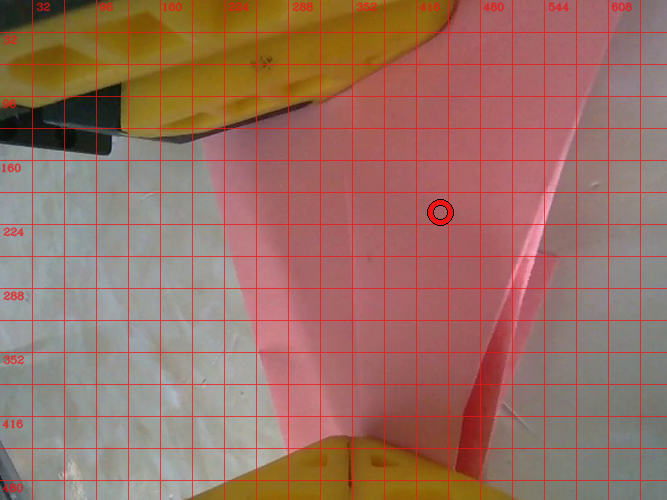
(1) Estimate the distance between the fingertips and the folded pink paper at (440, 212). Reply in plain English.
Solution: Measured at the fingertips, my distance to the folded pink paper at (440, 212) is 2.1 inches.
